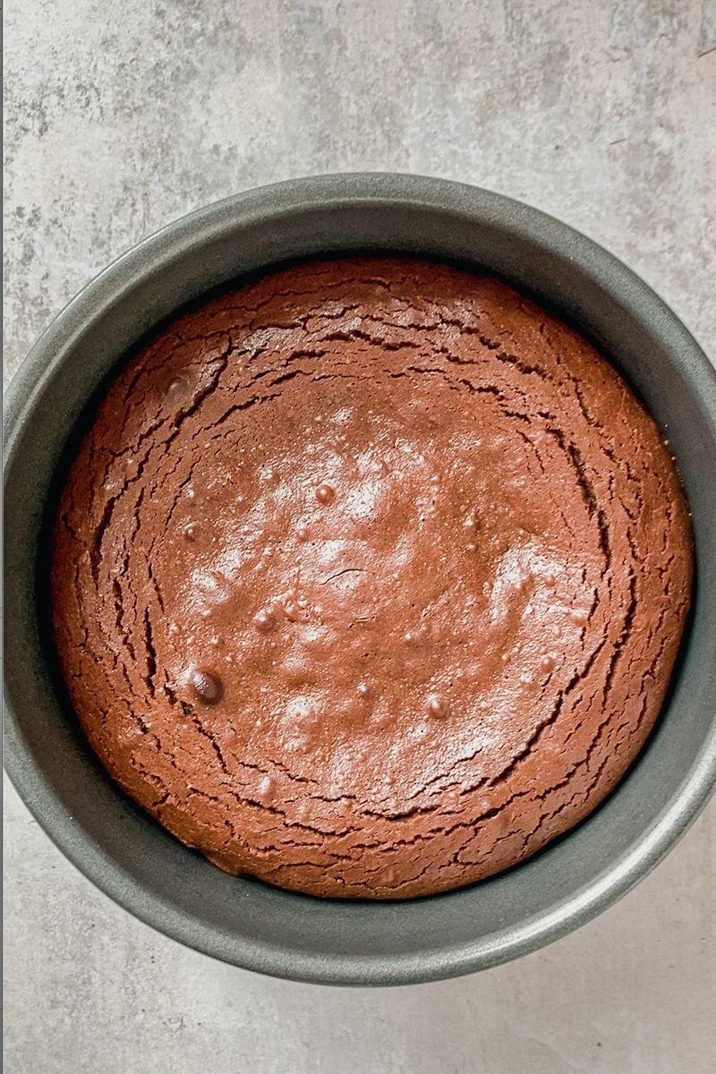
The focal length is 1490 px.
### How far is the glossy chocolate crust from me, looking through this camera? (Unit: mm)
roughly 505 mm

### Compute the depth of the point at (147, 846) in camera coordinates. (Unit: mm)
roughly 517 mm

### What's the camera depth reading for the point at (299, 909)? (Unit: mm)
roughly 518 mm

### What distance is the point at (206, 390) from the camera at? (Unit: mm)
roughly 509 mm

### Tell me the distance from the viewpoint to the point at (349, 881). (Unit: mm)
roughly 521 mm

